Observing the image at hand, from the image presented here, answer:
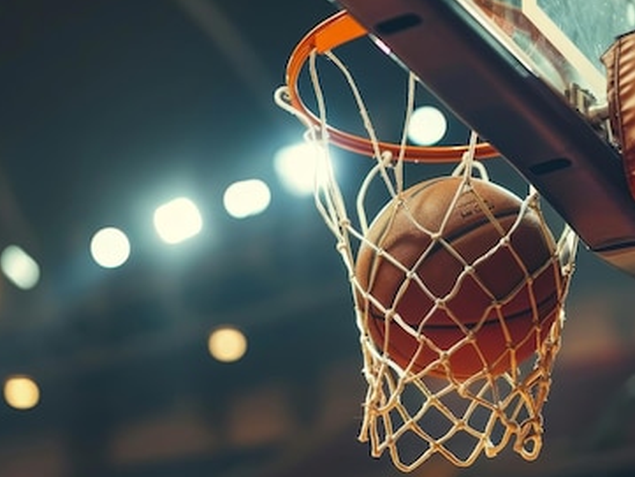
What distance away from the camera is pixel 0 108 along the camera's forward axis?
4018 mm

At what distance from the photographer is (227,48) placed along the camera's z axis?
4.16m

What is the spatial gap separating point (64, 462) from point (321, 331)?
2.89 feet

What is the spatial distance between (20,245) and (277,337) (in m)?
0.84

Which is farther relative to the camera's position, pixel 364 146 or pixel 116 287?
pixel 116 287

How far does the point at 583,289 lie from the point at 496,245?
2.70 metres

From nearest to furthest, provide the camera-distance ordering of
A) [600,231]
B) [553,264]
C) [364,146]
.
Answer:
[600,231] → [553,264] → [364,146]

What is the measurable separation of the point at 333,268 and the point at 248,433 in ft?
1.94

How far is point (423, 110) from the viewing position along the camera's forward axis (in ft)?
13.7

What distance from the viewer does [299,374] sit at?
4170 mm

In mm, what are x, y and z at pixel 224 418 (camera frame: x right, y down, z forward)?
(-287, 552, 4096)

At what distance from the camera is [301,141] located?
13.8ft

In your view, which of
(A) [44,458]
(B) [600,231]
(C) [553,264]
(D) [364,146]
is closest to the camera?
(B) [600,231]

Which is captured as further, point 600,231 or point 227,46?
point 227,46

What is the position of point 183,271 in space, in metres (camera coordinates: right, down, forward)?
(-0.42, 0.10, 4.16)

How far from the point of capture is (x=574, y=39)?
60.9 inches

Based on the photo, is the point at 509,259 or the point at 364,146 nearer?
the point at 509,259

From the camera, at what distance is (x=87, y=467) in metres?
4.00

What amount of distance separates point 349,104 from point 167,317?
0.88 meters

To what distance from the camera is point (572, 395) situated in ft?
14.2

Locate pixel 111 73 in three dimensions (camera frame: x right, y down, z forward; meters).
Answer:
(-0.63, -0.51, 4.08)

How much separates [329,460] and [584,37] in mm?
2712

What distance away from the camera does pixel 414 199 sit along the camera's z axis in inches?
73.8
